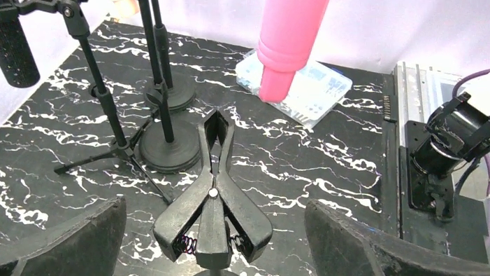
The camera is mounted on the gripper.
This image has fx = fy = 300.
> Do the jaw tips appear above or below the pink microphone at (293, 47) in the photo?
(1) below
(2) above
(1)
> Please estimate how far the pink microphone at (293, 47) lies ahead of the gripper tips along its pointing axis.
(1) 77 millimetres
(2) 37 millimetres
(1)
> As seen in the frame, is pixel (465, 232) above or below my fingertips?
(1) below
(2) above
(1)
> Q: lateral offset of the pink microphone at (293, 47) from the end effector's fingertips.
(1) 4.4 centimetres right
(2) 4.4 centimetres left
(1)
